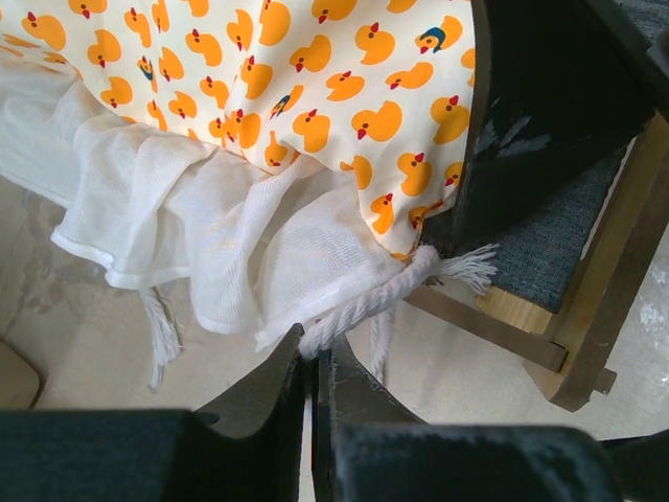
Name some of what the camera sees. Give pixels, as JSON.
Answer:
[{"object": "white cord", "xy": [384, 299]}]

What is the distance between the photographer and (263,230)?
0.187 metres

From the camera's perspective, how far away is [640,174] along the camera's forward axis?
159 millimetres

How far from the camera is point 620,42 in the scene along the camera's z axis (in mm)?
111

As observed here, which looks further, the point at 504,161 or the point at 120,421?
the point at 504,161

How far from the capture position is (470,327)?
6.67 inches

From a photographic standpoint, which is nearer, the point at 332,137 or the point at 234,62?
the point at 332,137

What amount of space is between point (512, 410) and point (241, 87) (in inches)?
8.68

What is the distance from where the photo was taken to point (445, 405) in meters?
0.264

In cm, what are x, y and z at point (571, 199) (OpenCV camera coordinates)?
(9.7, -2.1, 18.0)

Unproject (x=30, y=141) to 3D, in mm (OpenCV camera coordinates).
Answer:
(-171, -62, 255)

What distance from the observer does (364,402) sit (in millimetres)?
82

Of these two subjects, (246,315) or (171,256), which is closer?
(246,315)

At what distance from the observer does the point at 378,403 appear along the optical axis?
82 mm

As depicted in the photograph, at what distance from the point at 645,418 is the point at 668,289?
70mm

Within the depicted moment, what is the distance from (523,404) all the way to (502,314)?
0.319 ft

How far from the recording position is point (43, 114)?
0.249 m

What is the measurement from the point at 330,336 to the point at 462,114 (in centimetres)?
9.1
